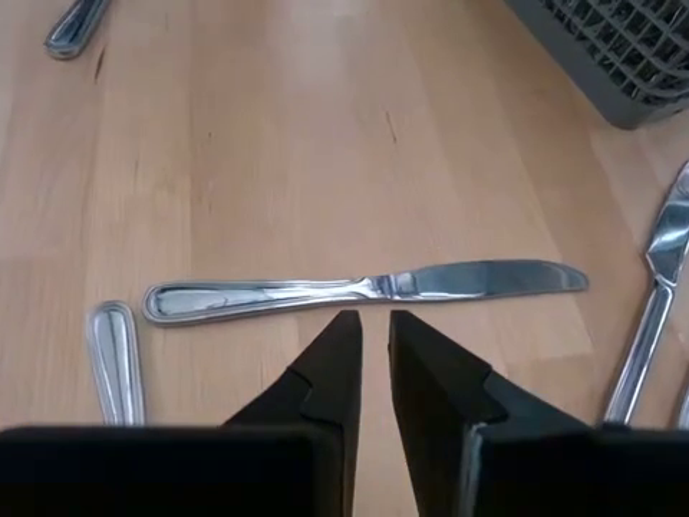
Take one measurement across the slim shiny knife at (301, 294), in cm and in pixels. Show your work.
Physical size: about 21.6 cm
Edge pixels: (143, 305), (584, 275)
Apparent size = sqrt((584 - 143)^2 + (305 - 275)^2) = 442 px
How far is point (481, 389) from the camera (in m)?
0.07
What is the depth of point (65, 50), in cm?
26.6
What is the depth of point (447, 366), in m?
0.07
